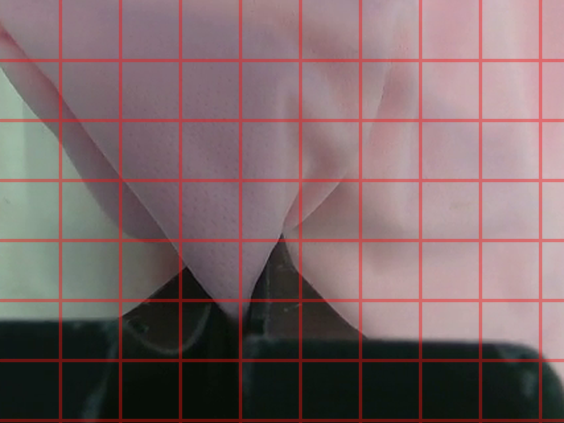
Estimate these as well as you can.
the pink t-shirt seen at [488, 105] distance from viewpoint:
19.0cm
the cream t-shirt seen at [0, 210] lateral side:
Left
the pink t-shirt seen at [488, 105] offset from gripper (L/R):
Right: 8.4cm
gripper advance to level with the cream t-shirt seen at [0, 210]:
2.2cm
